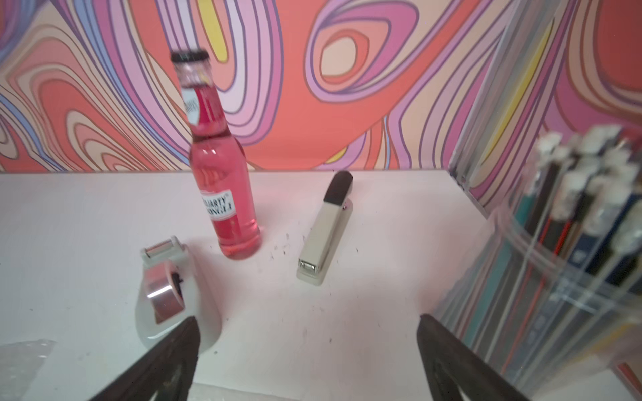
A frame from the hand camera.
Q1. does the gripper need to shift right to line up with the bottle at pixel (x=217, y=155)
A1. Nope

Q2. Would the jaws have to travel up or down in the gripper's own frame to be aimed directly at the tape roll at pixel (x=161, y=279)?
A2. Down

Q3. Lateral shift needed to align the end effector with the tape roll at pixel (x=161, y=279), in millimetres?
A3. 135mm left

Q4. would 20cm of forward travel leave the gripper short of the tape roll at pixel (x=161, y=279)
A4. Nope

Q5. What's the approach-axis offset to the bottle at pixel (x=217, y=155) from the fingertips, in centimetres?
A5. 14.4cm

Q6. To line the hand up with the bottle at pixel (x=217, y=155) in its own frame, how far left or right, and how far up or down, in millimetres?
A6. 91mm left, then 29mm up

